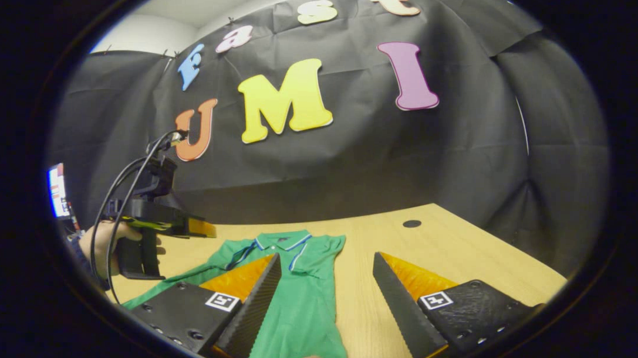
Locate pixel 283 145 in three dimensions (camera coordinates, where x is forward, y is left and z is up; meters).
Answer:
(0.623, 0.120, 0.130)

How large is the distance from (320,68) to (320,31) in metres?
0.271

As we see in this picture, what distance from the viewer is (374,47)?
0.515 meters

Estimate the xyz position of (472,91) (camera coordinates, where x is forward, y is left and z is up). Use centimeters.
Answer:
(43.0, -54.5, 35.3)

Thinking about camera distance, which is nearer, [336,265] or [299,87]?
[336,265]

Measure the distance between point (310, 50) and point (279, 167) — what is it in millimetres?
549

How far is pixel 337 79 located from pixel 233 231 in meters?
0.730

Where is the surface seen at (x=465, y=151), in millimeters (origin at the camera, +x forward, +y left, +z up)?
(487, -494, 102)

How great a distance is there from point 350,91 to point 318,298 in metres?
0.637

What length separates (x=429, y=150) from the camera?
52.7 centimetres

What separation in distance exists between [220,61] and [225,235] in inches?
37.66

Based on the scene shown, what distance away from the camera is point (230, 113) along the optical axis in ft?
2.226

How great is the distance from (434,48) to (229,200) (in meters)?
1.057

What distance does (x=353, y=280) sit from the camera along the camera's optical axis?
29.7cm

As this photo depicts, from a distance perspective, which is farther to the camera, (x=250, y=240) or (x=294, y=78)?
(x=294, y=78)

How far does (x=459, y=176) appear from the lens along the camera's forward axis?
1.682ft

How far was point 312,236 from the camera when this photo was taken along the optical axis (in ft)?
1.687

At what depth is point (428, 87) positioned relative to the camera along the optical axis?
460 mm

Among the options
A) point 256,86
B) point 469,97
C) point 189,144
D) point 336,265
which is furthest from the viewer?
point 189,144

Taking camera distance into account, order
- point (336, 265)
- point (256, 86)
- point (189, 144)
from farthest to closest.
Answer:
point (189, 144), point (256, 86), point (336, 265)

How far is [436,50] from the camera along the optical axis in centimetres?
43.1

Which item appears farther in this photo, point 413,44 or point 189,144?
point 189,144

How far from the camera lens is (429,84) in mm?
460
